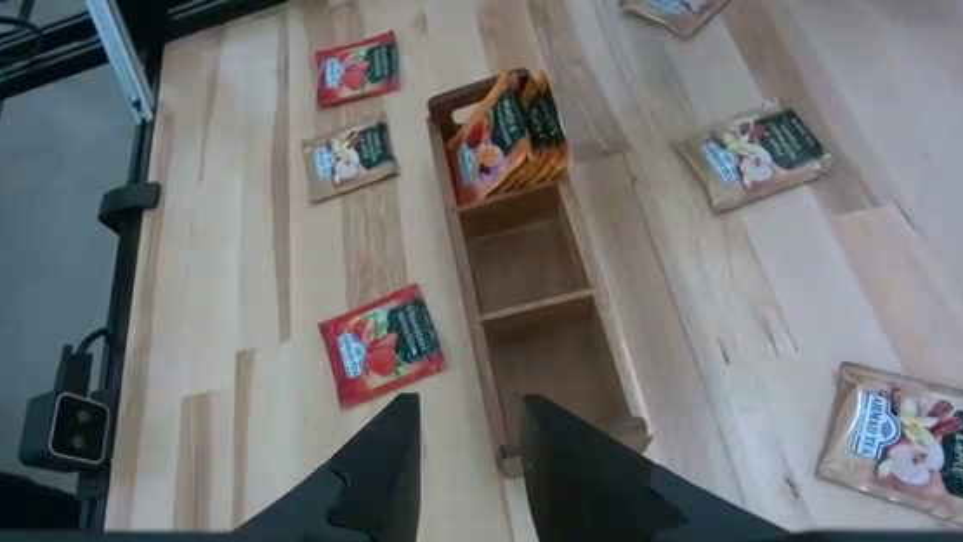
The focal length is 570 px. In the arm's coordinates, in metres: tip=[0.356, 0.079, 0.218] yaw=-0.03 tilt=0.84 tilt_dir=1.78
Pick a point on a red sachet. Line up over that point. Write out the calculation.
Red sachet: at (386, 355)
Spot straight below the gripper: (540, 525)
Error right in the image: about -0.091 m
Error up in the image: about 0.108 m
Image right, in the arm's axes = (cos(yaw), sin(yaw)) = (cos(-0.03), sin(-0.03)) = (1.000, -0.030)
Image up, in the arm's axes = (-sin(yaw), cos(yaw)) = (0.030, 1.000)
Move = error right * image right + error up * image up = -0.091 * (1.000, -0.030) + 0.108 * (0.030, 1.000) = (-0.088, 0.111) m
New position = tip + move = (0.356, 0.079) + (-0.088, 0.111) = (0.268, 0.190) m
Length of the move = sqrt((-0.088)^2 + 0.111^2) = 0.142 m
Lined up to begin with (within 0.02 m)? 0.142 >= 0.02, so no
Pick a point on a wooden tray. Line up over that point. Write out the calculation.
Wooden tray: at (528, 270)
Spot straight below the gripper: (540, 525)
Error right in the image: about 0.006 m (measured in the arm's xy plane; from this camera angle, the point appears left of the landing spot)
Error up in the image: about 0.158 m
Image right, in the arm's axes = (cos(yaw), sin(yaw)) = (cos(-0.03), sin(-0.03)) = (1.000, -0.030)
Image up, in the arm's axes = (-sin(yaw), cos(yaw)) = (0.030, 1.000)
Move = error right * image right + error up * image up = 0.006 * (1.000, -0.030) + 0.158 * (0.030, 1.000) = (0.011, 0.158) m
New position = tip + move = (0.356, 0.079) + (0.011, 0.158) = (0.367, 0.237) m
Length of the move = sqrt(0.011^2 + 0.158^2) = 0.158 m
Lined up to begin with (within 0.02 m)? 0.158 >= 0.02, so no
